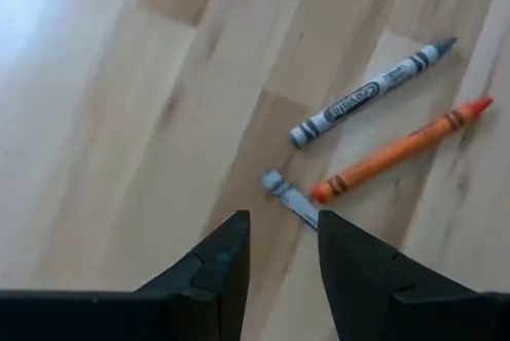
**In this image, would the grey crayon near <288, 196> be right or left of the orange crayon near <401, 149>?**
Left.

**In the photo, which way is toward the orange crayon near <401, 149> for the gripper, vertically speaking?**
Up.

